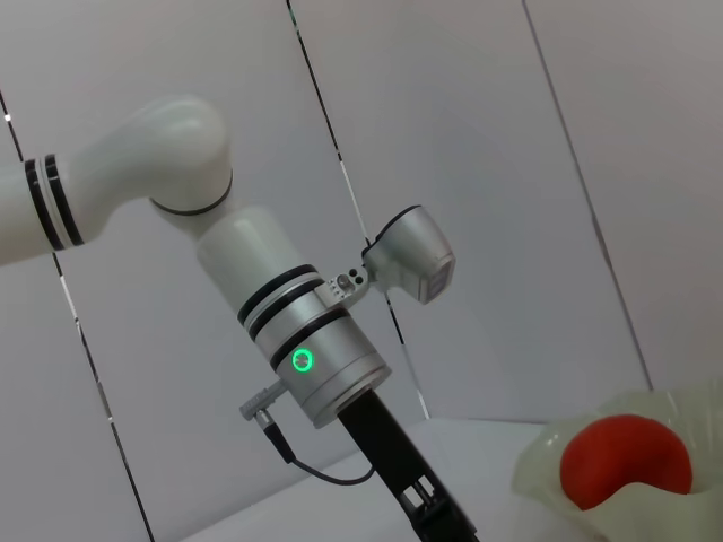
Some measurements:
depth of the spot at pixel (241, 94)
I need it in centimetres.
approx. 94.6 centimetres
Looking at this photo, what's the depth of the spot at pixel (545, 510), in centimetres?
approx. 57.2 centimetres
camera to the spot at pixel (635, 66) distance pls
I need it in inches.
approx. 23.3 inches
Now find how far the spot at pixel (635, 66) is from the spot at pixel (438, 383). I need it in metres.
approx. 0.522 metres
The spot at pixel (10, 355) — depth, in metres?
approx. 0.790 metres
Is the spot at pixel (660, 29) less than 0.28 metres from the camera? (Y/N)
N
